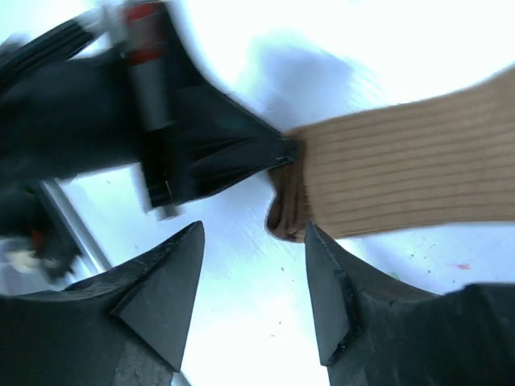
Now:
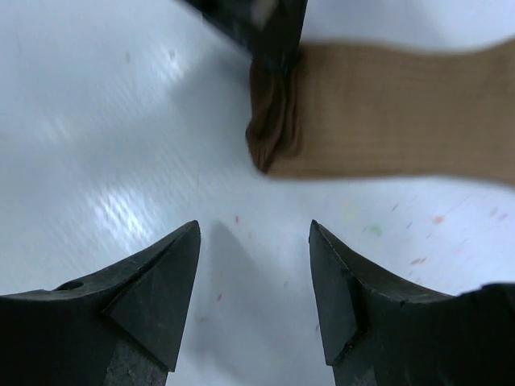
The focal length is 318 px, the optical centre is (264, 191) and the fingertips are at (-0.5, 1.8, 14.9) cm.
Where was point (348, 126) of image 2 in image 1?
[349, 192]
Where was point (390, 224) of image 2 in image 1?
[409, 271]
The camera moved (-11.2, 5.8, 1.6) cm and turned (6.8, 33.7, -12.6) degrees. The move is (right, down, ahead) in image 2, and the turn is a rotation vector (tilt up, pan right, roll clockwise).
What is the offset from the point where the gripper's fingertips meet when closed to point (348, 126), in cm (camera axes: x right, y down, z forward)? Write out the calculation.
Same point in image 1: (349, 192)
Lens distortion: small
Without the rotation = (349, 192) rotated by (-6.8, -33.7, 12.6) degrees = (151, 229)
Disparity in x = 151 − 348 = -197 px
Pixels from centre = 151 − 264 = -113 px
Depth = (focal length × move right − pixels from centre × move ahead) ÷ disparity = (318 × (-11.2) − (-113) × 1.6) ÷ (-197) = (-3561.6 − (-180.8)) ÷ (-197) = -3380.8 ÷ (-197) = 17.2 cm
Right of the camera = (x − centre x) × depth ÷ focal length = (348 − 264) × 17.2 ÷ 318 = 4.5 cm
Down from the camera = (y − centre y) × depth ÷ focal length = (126 − 191) × 17.2 ÷ 318 = -3.5 cm
Offset = (right, down, depth) − fingertips = (4.5, -3.5, 17.2) − (-0.5, 1.8, 14.9) = (5.0, -5.3, 2.3) cm
Between the fingers? no
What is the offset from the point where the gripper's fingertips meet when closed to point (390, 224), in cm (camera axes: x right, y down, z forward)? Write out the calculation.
Same point in image 1: (409, 271)
Lens distortion: small
Without the rotation = (409, 271) rotated by (-6.8, -33.7, 12.6) degrees = (191, 315)
Disparity in x = 191 − 390 = -199 px
Pixels from centre = 191 − 264 = -73 px
Depth = (focal length × move right − pixels from centre × move ahead) ÷ disparity = (318 × (-11.2) − (-73) × 1.6) ÷ (-199) = (-3561.6 − (-116.8)) ÷ (-199) = -3444.8 ÷ (-199) = 17.3 cm
Right of the camera = (x − centre x) × depth ÷ focal length = (390 − 264) × 17.3 ÷ 318 = 6.9 cm
Down from the camera = (y − centre y) × depth ÷ focal length = (224 − 191) × 17.3 ÷ 318 = 1.8 cm
Offset = (right, down, depth) − fingertips = (6.9, 1.8, 17.3) − (-0.5, 1.8, 14.9) = (7.4, 0.0, 2.4) cm
Between the fingers? no
